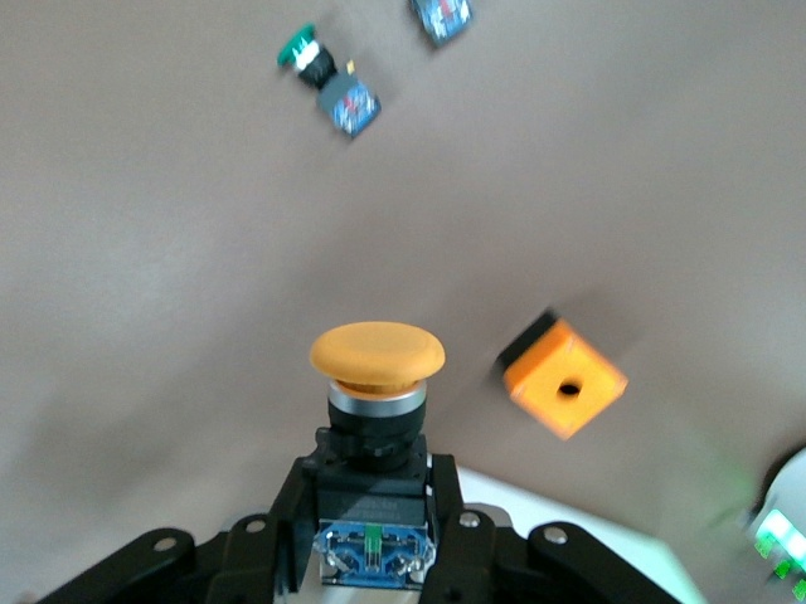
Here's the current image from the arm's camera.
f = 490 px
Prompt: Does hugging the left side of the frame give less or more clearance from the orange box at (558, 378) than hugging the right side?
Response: More.

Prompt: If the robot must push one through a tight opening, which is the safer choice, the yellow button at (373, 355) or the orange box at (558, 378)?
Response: The yellow button.

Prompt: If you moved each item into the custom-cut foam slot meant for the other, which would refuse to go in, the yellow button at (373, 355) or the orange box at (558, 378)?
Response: The orange box.

